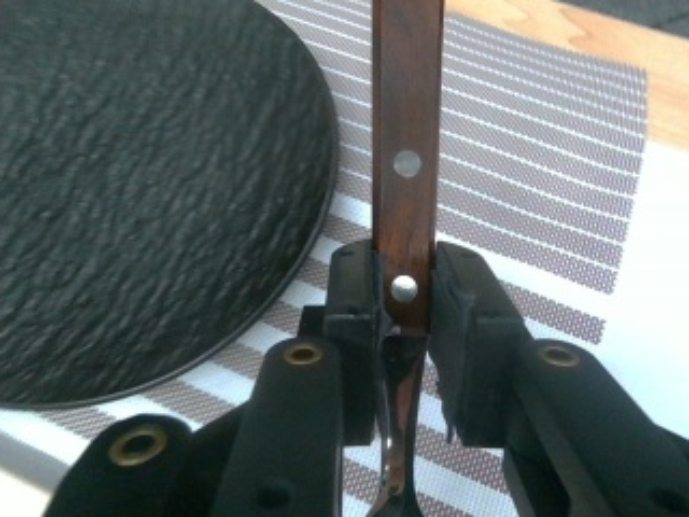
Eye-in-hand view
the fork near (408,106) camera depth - 83 mm
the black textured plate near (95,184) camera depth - 211 mm
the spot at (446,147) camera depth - 224 mm
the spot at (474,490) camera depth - 172 mm
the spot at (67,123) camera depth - 222 mm
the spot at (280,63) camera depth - 218 mm
